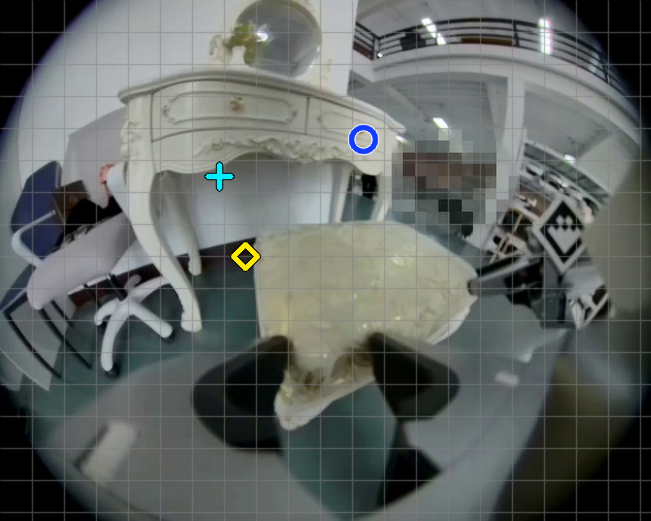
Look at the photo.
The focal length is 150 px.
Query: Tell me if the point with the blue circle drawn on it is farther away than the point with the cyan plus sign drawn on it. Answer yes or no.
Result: no
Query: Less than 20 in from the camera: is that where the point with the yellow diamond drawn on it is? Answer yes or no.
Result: no
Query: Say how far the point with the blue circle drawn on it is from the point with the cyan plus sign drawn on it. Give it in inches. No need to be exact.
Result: 26 in
